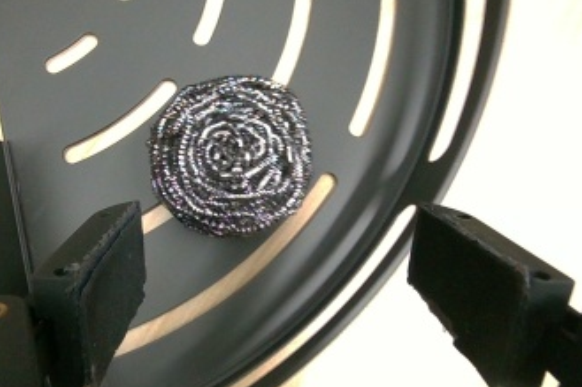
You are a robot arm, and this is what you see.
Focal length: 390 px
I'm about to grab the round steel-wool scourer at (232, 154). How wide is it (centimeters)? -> I'd estimate 5.4 cm.
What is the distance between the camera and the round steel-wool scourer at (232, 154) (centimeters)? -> The depth is 12.5 cm.
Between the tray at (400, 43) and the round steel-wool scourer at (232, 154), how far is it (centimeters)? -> 11.0 cm or so.
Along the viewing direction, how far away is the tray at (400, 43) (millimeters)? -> I'd estimate 178 mm.
